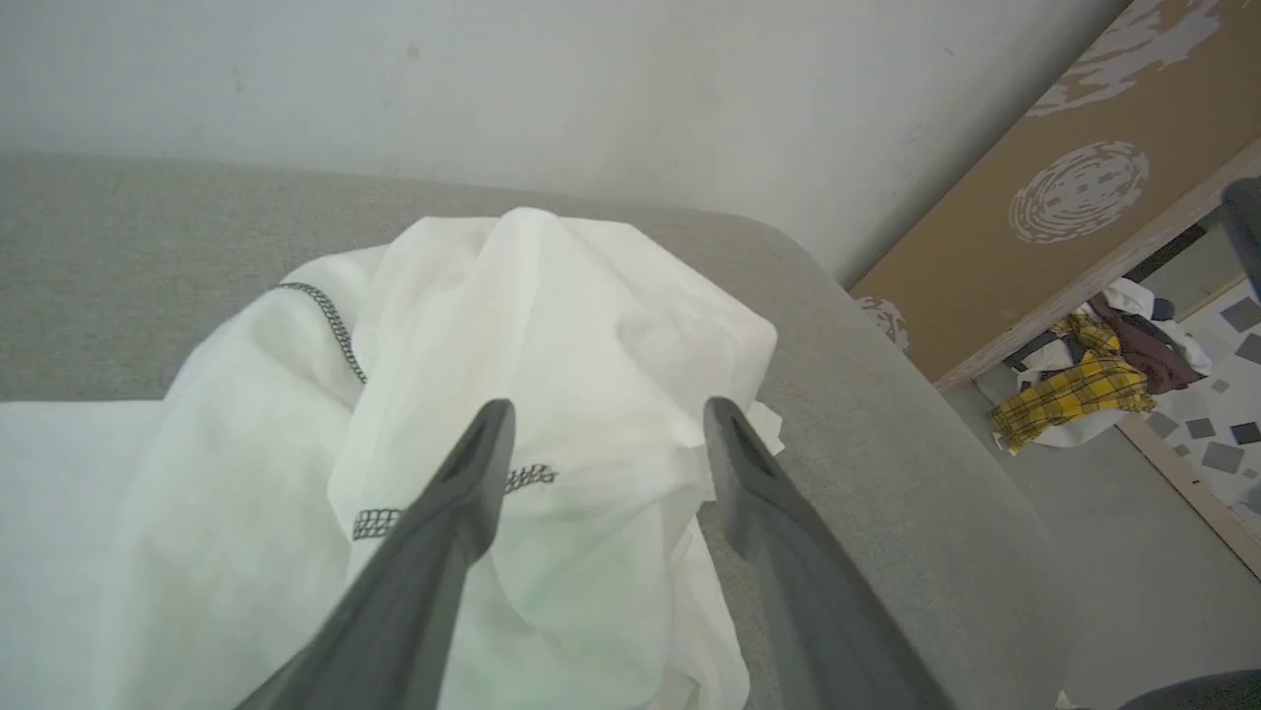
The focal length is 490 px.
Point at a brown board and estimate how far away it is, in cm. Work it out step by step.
Location: (1084, 198)
Endpoints: (1021, 118), (1140, 234)
Size in pixels = √((1140 − 1021)² + (234 − 118)²) = 166 px
True size ≈ 24.6 cm
Depth = focal length × true size ÷ size in pixels = 490 × 24.6 ÷ 166 = 72.6 cm
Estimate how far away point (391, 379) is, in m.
0.168
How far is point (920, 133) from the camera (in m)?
0.751
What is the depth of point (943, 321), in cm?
86.9
